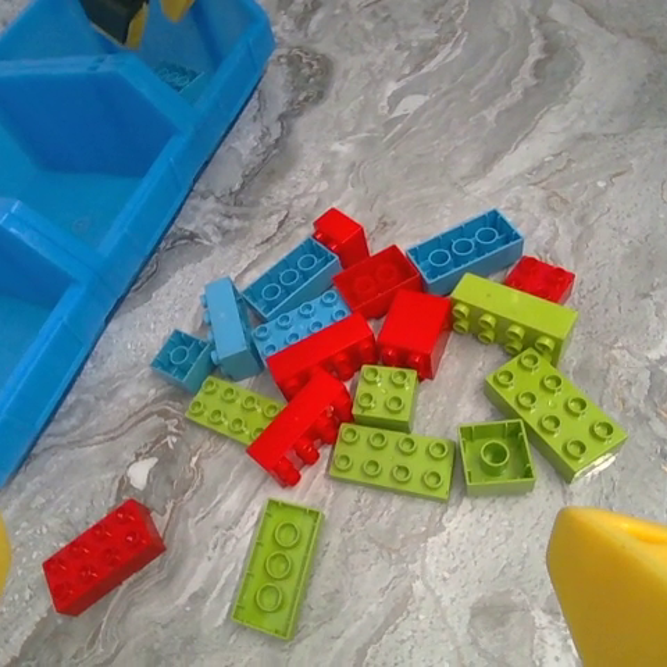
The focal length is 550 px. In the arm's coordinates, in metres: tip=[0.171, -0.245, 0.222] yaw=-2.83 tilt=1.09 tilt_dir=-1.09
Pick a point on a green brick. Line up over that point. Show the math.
Green brick: at (571, 431)
Spot straight below the gripper: (415, 653)
Gap right in the picture ~ 0.090 m
Gap up in the picture ~ 0.091 m
Picture right, in the arm's axes = (cos(yaw), sin(yaw)) = (cos(-2.83), sin(-2.83)) = (-0.952, -0.307)
Picture up, in the arm's axes = (-sin(yaw), cos(yaw)) = (0.307, -0.952)
Move = gap right * picture right + gap up * picture up = 0.090 * (-0.952, -0.307) + 0.091 * (0.307, -0.952) = (-0.058, -0.114) m
Target = tip + move = (0.171, -0.245) + (-0.058, -0.114) = (0.113, -0.359) m
Distance to move = sqrt((-0.058)**2 + (-0.114)**2) = 0.128 m
Already lined up (within 0.02 m)? 0.128 >= 0.02, so no
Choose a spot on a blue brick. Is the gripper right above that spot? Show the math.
Blue brick: at (485, 243)
Spot straight below the gripper: (415, 653)
Gap right in the picture ~ 0.077 m
Gap up in the picture ~ 0.215 m
Picture right, in the arm's axes = (cos(yaw), sin(yaw)) = (cos(-2.83), sin(-2.83)) = (-0.952, -0.307)
Picture up, in the arm's axes = (-sin(yaw), cos(yaw)) = (0.307, -0.952)
Move = gap right * picture right + gap up * picture up = 0.077 * (-0.952, -0.307) + 0.215 * (0.307, -0.952) = (-0.007, -0.228) m
Target = tip + move = (0.171, -0.245) + (-0.007, -0.228) = (0.164, -0.473) m
Distance to move = sqrt((-0.007)**2 + (-0.228)**2) = 0.228 m
Lined up (within 0.02 m)? 0.228 >= 0.02, so no
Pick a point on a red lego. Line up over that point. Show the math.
Red lego: at (120, 545)
Spot straight below the gripper: (415, 653)
Gap right in the picture ~ -0.153 m
Gap up in the picture ~ 0.054 m
Picture right, in the arm's axes = (cos(yaw), sin(yaw)) = (cos(-2.83), sin(-2.83)) = (-0.952, -0.307)
Picture up, in the arm's axes = (-sin(yaw), cos(yaw)) = (0.307, -0.952)
Move = gap right * picture right + gap up * picture up = -0.153 * (-0.952, -0.307) + 0.054 * (0.307, -0.952) = (0.162, -0.004) m
Target = tip + move = (0.171, -0.245) + (0.162, -0.004) = (0.333, -0.249) m
Distance to move = sqrt(0.162**2 + (-0.004)**2) = 0.162 m
Already lined up (within 0.02 m)? 0.162 >= 0.02, so no
